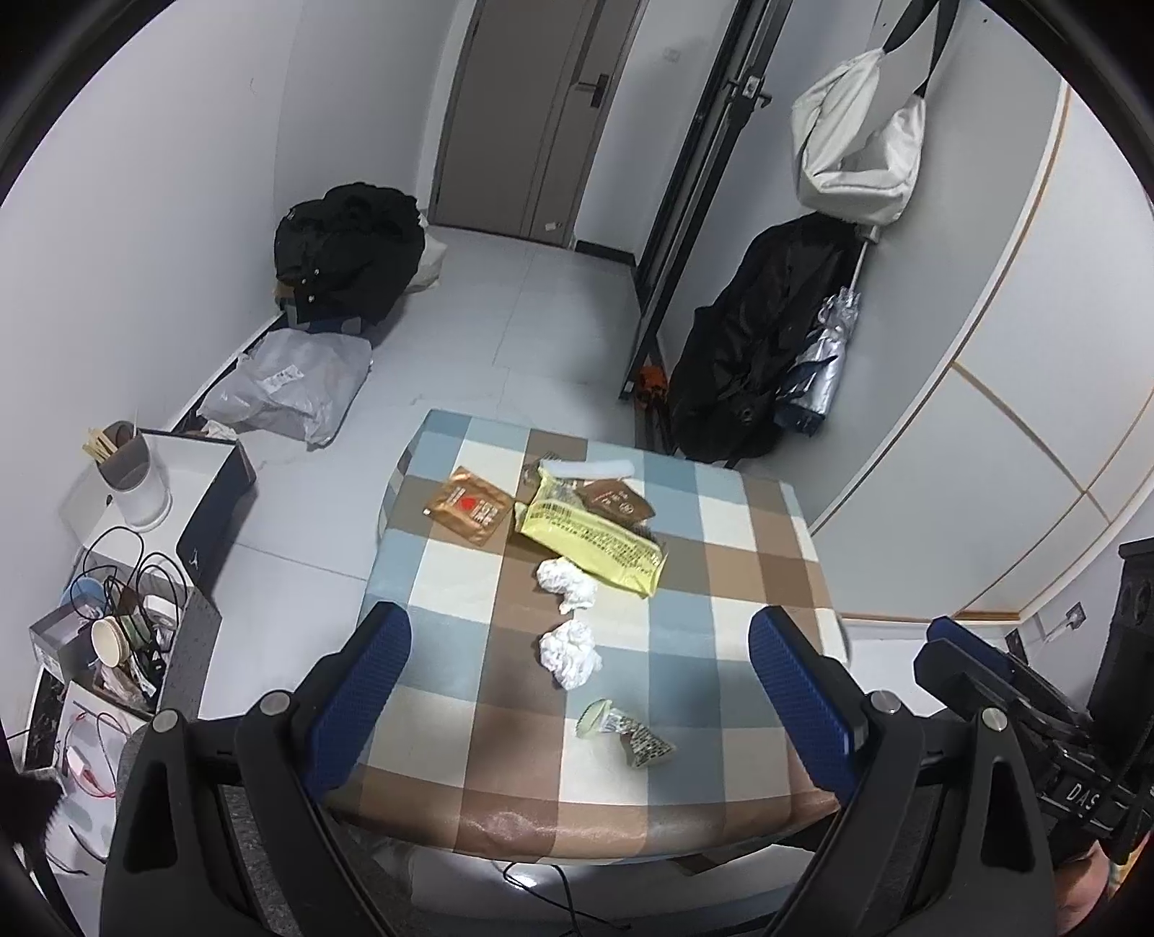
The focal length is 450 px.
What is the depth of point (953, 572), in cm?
69.3
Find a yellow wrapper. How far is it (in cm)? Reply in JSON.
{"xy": [603, 548], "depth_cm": 35.2}
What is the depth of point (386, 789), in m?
0.212
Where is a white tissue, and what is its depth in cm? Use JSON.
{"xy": [570, 659], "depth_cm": 29.1}
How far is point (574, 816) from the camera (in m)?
0.233
